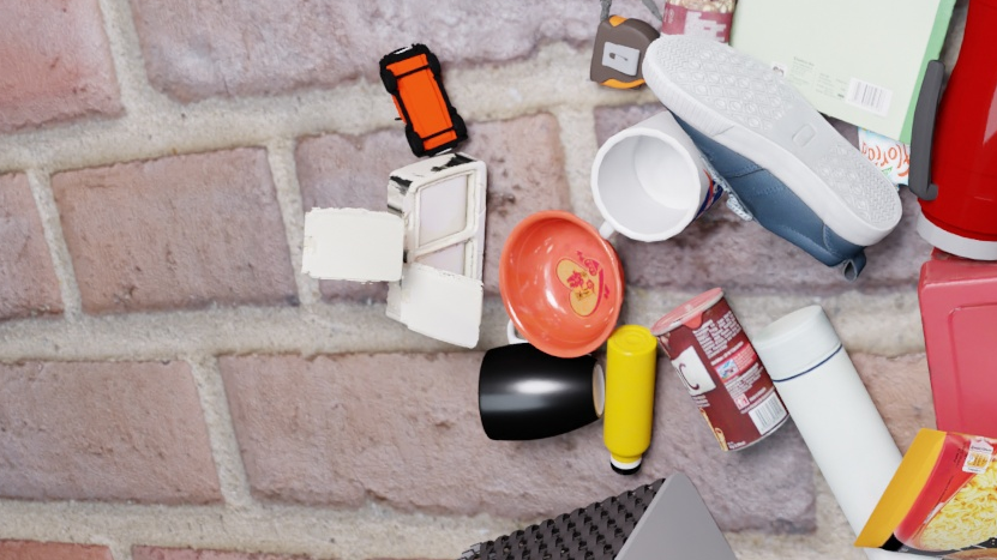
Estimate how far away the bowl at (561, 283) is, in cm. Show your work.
Edges: (559, 210), (559, 358)
Physical size ≈ 13.0 cm
Size in pixels = 358 - 210 = 148 px
Focal length ≈ 1100 px
Distance from the camera = focal length · physical size / size in pixels = 1100 · 13.0 / 148 = 96.6 cm
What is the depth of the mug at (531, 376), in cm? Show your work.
Edges: (478, 381), (604, 381)
Physical size ≈ 11.4 cm
Size in pixels = 604 - 478 = 126 px
Distance from the camera = focal length · physical size / size in pixels = 1100 · 11.4 / 126 = 99.5 cm
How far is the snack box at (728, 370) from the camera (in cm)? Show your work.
Edges: (683, 303), (760, 440)
Physical size ≈ 13.3 cm
Size in pixels = √((760 - 683)² + (440 - 303)²) = 157 px
Distance from the camera = focal length · physical size / size in pixels = 1100 · 13.3 / 157 = 93.2 cm
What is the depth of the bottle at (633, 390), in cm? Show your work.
Edges: (631, 324), (626, 474)
Physical size ≈ 13.3 cm
Size in pixels = √((631 - 626)² + (474 - 324)²) = 150 px
Distance from the camera = focal length · physical size / size in pixels = 1100 · 13.3 / 150 = 97.5 cm
